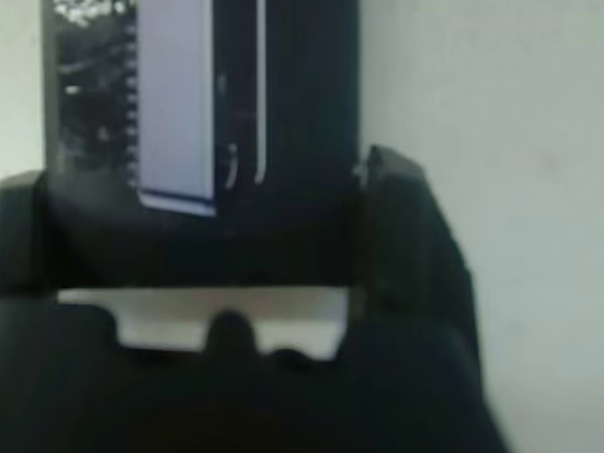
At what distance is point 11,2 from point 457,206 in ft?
0.389

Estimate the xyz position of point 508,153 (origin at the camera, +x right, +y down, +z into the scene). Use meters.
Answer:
(0.048, -0.018, 0.138)

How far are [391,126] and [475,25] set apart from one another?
0.110ft

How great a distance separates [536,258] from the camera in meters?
0.136

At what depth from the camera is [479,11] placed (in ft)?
0.463

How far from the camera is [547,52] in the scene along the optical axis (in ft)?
0.469

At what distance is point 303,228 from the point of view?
0.311ft

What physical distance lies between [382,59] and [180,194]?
0.070 metres

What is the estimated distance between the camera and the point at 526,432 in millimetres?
129

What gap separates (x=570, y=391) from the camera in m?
0.133

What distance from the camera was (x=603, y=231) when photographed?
14.0cm

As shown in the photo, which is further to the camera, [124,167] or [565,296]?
[565,296]

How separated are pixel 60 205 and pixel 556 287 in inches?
4.39

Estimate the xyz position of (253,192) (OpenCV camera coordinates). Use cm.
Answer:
(-0.8, -0.6, 9.2)

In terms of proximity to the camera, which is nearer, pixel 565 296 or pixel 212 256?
pixel 212 256

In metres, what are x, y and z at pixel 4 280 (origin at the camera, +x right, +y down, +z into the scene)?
(-0.043, 0.008, 0.071)

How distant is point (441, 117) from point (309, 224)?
0.057 m

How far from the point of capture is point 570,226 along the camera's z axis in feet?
0.454

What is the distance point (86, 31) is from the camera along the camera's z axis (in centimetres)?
8.7
